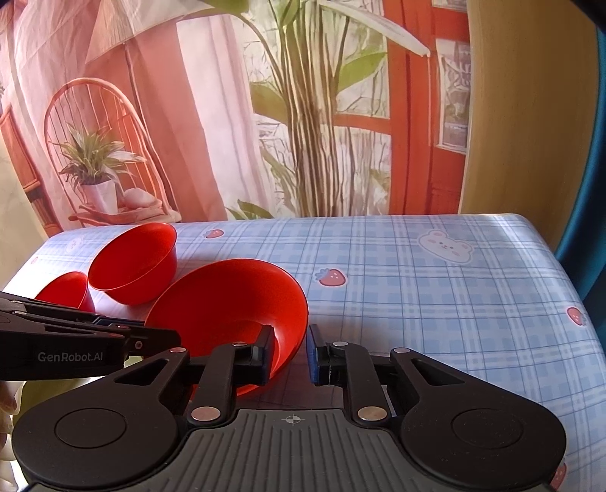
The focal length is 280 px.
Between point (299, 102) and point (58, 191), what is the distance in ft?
2.41

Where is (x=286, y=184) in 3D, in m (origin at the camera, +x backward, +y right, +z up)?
(-0.435, -0.005, 0.126)

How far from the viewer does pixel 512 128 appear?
0.901ft

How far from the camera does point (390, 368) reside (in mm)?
82

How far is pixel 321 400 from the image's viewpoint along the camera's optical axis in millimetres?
183

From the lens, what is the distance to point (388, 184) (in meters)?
0.37

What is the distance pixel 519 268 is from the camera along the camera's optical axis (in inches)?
9.28

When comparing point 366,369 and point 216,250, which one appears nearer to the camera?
point 366,369

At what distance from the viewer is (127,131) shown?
1.384 ft

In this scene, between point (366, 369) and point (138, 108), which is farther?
point (138, 108)

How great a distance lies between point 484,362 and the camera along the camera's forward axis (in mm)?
175

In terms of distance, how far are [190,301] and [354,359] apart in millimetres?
159

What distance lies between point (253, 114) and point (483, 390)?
412 mm

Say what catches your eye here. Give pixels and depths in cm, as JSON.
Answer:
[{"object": "medium bowl", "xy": [133, 261], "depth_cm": 31.8}, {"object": "printed backdrop", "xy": [265, 114], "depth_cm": 36.3}, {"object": "small bowl", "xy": [64, 290], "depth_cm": 27.2}, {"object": "widest bowl", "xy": [231, 303], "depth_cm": 21.5}]

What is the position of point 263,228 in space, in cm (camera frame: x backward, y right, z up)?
(-37.2, -3.5, 4.8)

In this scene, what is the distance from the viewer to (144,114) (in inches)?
15.39

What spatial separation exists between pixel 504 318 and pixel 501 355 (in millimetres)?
40

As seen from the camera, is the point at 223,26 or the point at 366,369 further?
the point at 223,26
